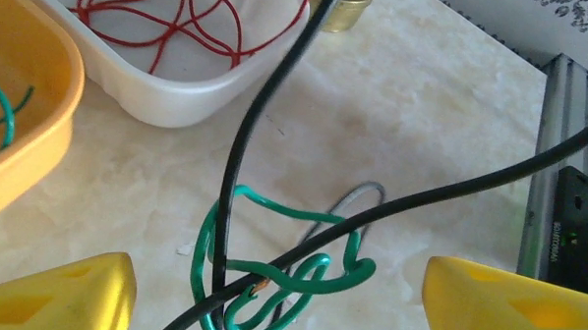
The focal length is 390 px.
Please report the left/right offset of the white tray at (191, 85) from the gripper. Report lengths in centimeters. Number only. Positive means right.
-4.9
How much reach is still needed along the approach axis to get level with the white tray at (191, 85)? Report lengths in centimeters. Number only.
13.4
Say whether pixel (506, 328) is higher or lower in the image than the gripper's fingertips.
lower
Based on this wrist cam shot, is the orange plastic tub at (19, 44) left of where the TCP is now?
yes
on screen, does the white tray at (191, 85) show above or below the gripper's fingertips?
above
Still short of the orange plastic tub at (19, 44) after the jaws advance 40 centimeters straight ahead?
no
